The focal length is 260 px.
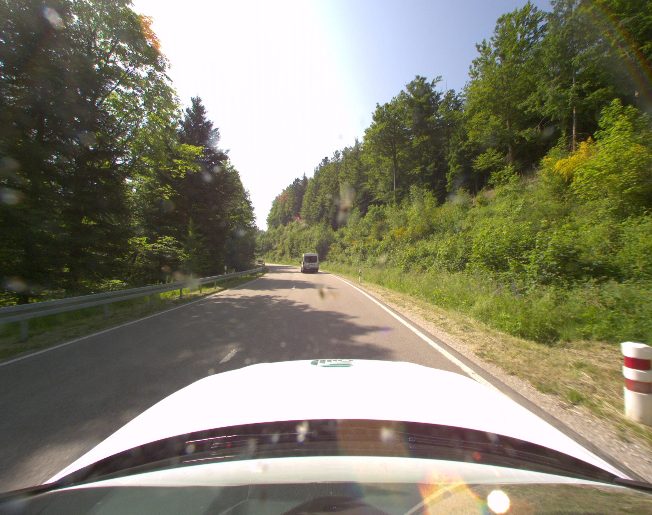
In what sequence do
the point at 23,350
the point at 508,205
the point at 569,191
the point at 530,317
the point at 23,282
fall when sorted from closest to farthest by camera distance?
the point at 23,350
the point at 530,317
the point at 23,282
the point at 569,191
the point at 508,205

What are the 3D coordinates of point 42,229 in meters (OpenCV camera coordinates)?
(-11.48, -1.11, 10.73)

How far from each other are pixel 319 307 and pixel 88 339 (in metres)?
5.83

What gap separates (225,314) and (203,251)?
18.0 m

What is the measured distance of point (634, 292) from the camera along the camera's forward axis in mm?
6271

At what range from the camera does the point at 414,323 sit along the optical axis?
6434mm

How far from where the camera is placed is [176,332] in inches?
238

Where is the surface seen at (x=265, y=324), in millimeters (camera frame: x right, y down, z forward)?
(-1490, 1661, 6540)

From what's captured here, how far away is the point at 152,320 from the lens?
24.3ft

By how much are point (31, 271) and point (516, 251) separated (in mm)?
18930

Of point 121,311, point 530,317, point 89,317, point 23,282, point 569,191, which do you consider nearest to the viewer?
point 530,317

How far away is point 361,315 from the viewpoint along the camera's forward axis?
747cm

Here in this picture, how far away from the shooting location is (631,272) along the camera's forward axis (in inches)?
256

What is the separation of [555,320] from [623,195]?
31.4ft

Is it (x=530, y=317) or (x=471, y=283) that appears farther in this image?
(x=471, y=283)

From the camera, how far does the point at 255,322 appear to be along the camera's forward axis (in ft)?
21.9

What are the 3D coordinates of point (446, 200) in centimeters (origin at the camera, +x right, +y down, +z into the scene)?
(2033, -936, 4384)

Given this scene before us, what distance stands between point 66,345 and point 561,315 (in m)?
10.6

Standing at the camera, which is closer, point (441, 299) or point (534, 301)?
point (534, 301)

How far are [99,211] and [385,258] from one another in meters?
23.6

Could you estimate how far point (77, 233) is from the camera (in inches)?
488

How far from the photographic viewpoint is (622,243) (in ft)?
29.5

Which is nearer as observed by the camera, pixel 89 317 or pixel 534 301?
pixel 534 301
